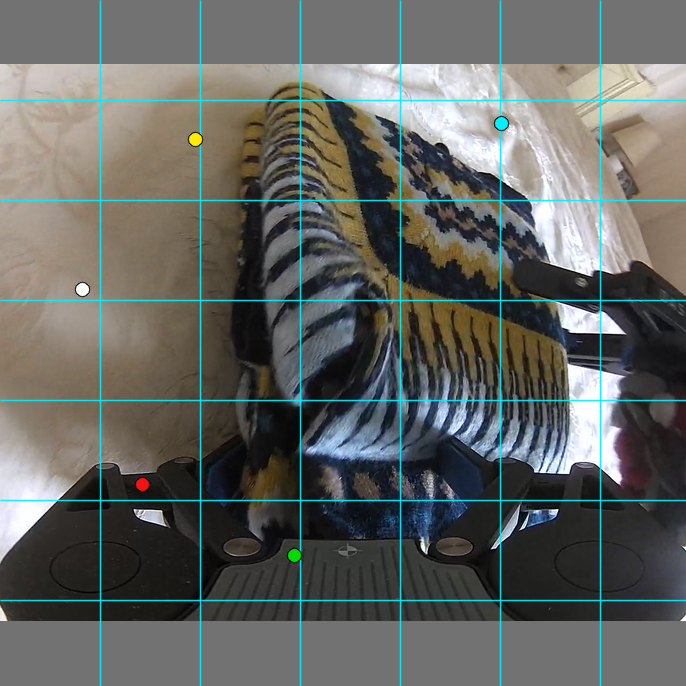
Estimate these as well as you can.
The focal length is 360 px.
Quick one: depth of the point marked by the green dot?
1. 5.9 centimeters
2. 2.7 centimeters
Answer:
1.
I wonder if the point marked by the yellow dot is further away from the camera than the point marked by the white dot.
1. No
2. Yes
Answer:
2.
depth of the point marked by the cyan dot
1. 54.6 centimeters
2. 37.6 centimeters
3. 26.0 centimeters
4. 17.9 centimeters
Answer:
2.
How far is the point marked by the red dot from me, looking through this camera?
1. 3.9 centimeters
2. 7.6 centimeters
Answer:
2.
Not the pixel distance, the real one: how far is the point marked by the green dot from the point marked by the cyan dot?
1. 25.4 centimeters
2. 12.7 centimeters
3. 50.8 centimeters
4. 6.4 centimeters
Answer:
3.
